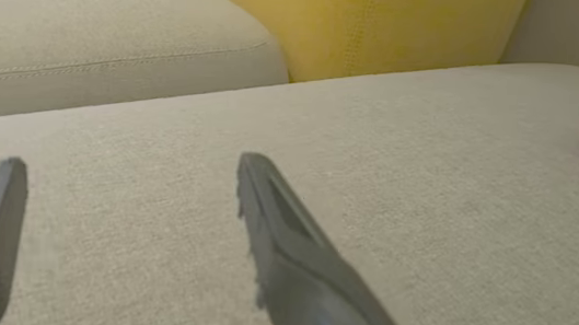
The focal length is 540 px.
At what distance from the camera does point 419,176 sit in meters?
0.355

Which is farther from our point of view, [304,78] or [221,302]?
[304,78]

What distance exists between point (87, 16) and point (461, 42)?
1.584 ft

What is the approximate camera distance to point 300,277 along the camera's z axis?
82 millimetres

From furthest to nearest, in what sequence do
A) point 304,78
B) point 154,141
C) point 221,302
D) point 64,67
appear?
point 304,78, point 64,67, point 154,141, point 221,302

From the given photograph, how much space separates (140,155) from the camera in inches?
12.34

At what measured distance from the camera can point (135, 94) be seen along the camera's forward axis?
0.547 metres

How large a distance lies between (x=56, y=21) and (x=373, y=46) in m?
0.379

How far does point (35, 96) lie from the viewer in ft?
1.572

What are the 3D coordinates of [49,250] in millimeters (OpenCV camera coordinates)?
(-107, 41, 230)

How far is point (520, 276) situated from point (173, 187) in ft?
0.564

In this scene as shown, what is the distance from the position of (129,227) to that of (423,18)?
1.779 feet

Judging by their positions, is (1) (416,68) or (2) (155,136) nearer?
(2) (155,136)

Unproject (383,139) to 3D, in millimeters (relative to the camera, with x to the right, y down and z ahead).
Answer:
(60, -16, 393)

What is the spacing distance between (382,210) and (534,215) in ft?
0.293

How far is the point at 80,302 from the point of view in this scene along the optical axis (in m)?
0.211

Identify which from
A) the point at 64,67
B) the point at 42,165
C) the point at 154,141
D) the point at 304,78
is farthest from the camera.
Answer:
the point at 304,78

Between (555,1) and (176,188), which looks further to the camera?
(555,1)

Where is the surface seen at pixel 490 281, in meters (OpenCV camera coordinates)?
(0.090, 0.055, 0.287)

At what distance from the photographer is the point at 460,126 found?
0.436 metres

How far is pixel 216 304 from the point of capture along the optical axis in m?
0.230

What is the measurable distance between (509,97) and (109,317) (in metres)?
0.420

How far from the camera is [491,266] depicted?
0.976 feet
